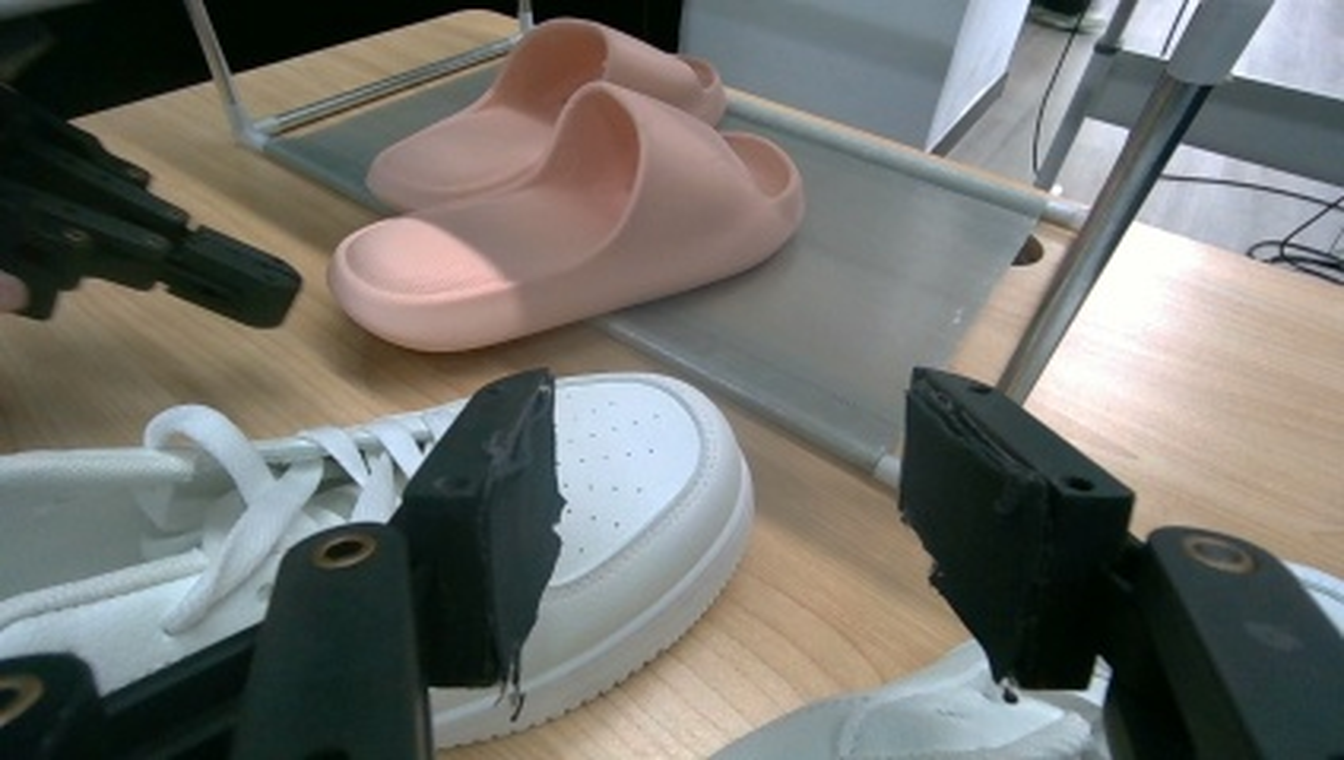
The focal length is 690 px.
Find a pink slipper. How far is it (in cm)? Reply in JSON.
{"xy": [654, 207], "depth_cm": 31.3}
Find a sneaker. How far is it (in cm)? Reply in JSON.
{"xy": [147, 530], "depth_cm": 17.3}
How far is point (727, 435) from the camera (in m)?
0.220
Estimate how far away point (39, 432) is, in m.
0.274
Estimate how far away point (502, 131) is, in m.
0.407
